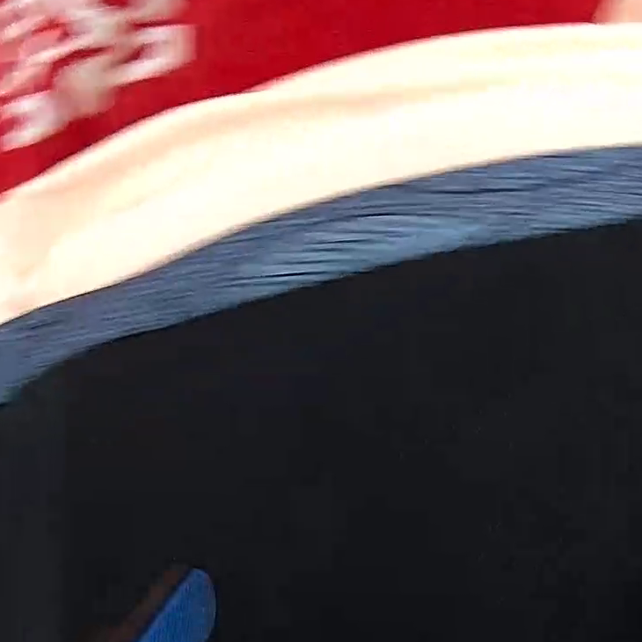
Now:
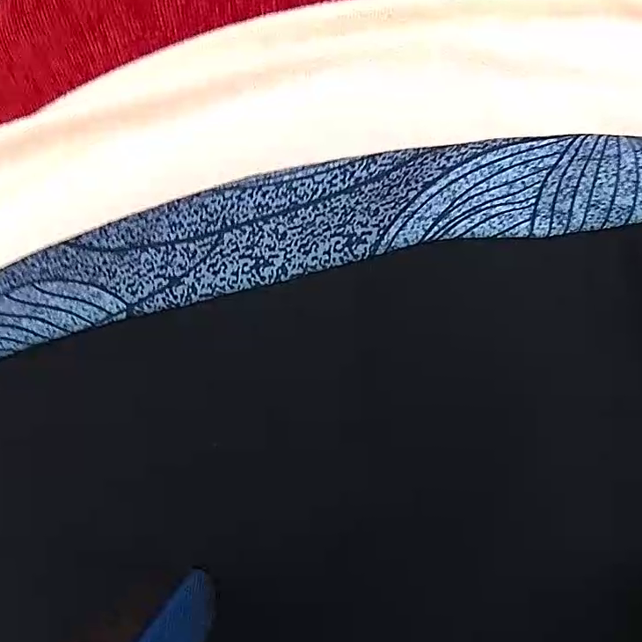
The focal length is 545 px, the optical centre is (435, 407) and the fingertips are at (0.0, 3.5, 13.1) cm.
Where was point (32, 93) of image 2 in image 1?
[260, 69]
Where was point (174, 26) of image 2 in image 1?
[401, 26]
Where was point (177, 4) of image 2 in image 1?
[407, 9]
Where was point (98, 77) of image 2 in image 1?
[326, 64]
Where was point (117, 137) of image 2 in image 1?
[337, 121]
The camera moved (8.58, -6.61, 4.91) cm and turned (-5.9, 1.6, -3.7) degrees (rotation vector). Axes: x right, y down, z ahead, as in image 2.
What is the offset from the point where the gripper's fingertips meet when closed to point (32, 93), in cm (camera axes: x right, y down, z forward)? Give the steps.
In image 1: (260, 69)
Lens distortion: too large to triangulate
Depth by eye ≈ 14.5 cm
Right of the camera ≈ -16.1 cm
Down from the camera ≈ -12.6 cm
Offset = (right, down, depth) - fingertips = (-16.1, -12.6, 14.5) - (0.0, 3.5, 13.1) = (-16.1, -16.1, 1.4) cm
Is that point where the fingertips would close? no
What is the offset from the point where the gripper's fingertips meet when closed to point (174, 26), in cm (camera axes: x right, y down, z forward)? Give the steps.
In image 1: (401, 26)
Lens distortion: too large to triangulate
Depth by eye ≈ 14.5 cm
Right of the camera ≈ -9.5 cm
Down from the camera ≈ -13.8 cm
Offset = (right, down, depth) - fingertips = (-9.5, -13.8, 14.5) - (0.0, 3.5, 13.1) = (-9.5, -17.3, 1.4) cm
Is that point where the fingertips would close? no
